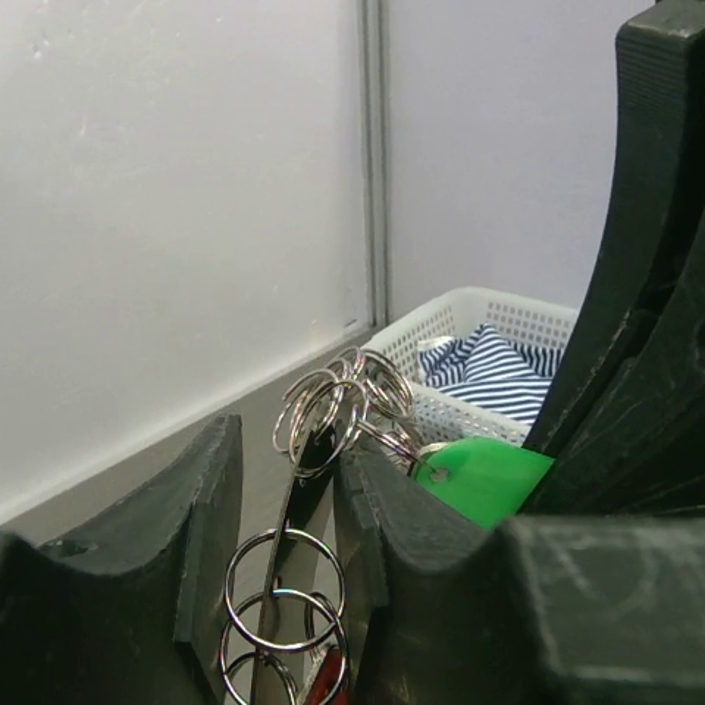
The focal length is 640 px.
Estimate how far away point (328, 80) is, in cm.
84.5
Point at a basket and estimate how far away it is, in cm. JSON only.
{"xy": [530, 322], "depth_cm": 81.8}
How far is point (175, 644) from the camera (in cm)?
6.9
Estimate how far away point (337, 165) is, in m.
0.903
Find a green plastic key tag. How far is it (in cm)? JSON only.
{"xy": [479, 473], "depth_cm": 12.3}
